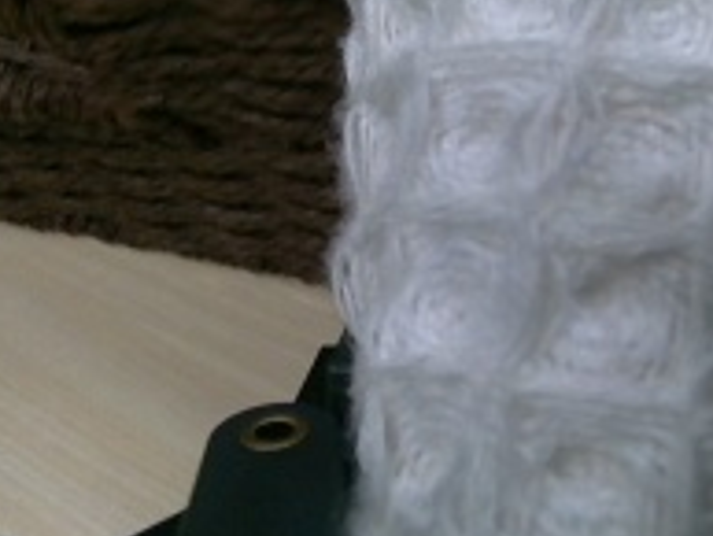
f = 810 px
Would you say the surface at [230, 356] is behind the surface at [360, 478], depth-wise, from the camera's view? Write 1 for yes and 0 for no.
1
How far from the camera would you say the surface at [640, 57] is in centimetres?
The surface at [640, 57] sits about 6.1 centimetres away.
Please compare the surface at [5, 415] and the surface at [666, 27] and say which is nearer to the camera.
The nearer one is the surface at [666, 27].
